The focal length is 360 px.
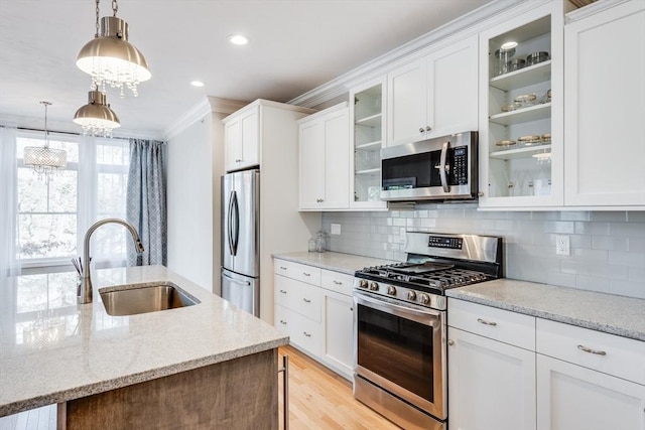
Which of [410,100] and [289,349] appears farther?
[289,349]

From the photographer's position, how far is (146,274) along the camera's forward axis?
2.47 meters

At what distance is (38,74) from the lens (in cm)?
347

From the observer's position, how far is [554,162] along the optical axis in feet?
6.12

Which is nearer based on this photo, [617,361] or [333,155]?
[617,361]

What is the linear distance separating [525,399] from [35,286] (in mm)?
2681

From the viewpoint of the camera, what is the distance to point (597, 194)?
1.71m

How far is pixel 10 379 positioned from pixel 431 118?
94.6 inches

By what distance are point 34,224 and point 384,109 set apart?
5223 mm

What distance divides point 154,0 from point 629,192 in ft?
8.98

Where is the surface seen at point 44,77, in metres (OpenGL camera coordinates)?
(-2.71, 1.35, -3.55)

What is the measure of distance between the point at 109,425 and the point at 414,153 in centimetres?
220

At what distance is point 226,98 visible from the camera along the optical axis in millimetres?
4230

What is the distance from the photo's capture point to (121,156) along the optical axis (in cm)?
580

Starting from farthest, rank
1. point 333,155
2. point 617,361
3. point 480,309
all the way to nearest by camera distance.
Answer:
1. point 333,155
2. point 480,309
3. point 617,361

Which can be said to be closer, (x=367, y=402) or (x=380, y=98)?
(x=367, y=402)

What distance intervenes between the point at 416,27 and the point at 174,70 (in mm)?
2192

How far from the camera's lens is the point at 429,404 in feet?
6.77

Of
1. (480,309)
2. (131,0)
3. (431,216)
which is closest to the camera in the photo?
(480,309)

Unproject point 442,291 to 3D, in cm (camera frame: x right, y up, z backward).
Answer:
(66, -42, -201)

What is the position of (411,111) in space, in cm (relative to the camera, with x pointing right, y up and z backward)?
(63, 74, -259)

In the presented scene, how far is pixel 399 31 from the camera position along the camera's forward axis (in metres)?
2.62

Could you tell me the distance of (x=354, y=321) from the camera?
2.58 metres
